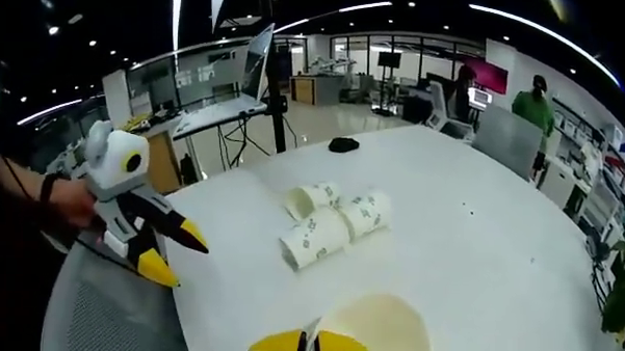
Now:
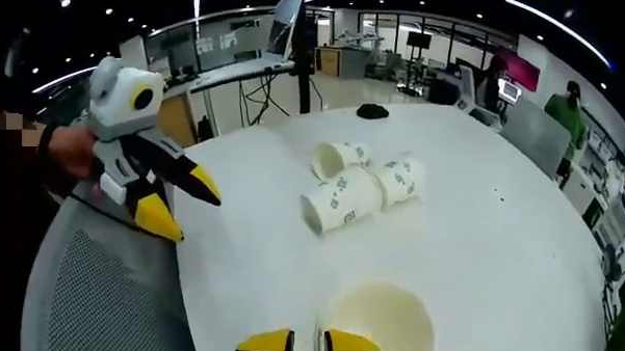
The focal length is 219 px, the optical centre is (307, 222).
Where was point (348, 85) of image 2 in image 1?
[324, 112]
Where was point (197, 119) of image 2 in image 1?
[179, 157]
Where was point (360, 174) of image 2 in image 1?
[327, 215]
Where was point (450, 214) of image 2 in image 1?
[419, 237]
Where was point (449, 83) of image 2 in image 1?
[422, 99]
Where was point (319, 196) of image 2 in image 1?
[293, 238]
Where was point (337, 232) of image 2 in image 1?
[313, 266]
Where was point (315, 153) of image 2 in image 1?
[289, 196]
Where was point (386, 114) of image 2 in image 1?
[356, 146]
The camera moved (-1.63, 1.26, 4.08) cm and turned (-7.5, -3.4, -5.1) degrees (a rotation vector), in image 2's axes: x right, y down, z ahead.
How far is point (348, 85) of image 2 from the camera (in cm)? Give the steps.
In image 1: (324, 112)
Lens distortion: too large to triangulate
Depth ≈ 341.3 cm
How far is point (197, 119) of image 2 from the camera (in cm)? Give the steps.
In image 1: (179, 157)
Lens distortion: too large to triangulate
Depth ≈ 187.6 cm
